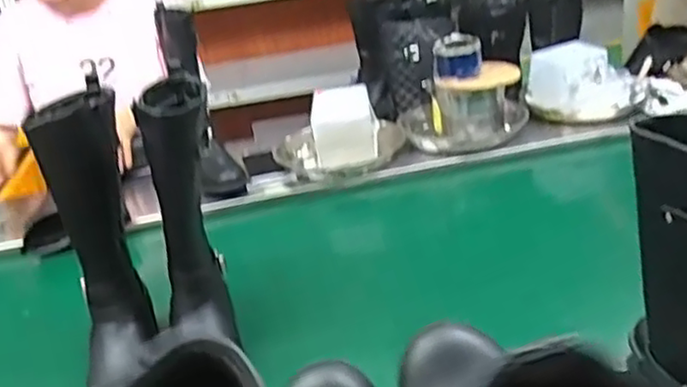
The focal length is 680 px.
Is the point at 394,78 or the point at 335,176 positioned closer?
the point at 335,176

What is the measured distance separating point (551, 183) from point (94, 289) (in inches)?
35.63

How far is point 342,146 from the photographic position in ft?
4.13

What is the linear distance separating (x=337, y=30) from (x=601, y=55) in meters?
1.64

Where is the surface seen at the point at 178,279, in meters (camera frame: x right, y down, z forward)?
(-0.189, 0.099, 0.780)

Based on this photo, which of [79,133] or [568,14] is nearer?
[79,133]

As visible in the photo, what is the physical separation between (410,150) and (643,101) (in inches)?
18.42

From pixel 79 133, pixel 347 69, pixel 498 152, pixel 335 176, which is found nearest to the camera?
pixel 79 133

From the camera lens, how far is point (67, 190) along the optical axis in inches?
28.90

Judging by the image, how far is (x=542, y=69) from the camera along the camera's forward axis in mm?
1364

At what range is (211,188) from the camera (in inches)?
48.16

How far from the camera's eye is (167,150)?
2.343 feet

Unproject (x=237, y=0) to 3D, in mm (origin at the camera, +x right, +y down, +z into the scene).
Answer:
(-364, -665, 2346)

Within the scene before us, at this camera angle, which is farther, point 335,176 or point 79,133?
point 335,176

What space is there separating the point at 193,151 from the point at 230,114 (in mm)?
2189

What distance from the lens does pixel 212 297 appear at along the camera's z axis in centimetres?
80.2

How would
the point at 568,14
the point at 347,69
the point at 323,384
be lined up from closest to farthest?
the point at 323,384
the point at 568,14
the point at 347,69

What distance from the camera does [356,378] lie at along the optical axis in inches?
15.31

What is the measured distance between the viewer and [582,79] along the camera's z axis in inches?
51.98

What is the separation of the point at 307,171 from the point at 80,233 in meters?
0.55

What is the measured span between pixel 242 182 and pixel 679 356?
85.4 cm

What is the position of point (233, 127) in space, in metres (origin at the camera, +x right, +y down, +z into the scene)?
(-0.464, -0.280, 2.869)

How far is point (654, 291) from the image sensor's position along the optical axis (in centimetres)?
52.6
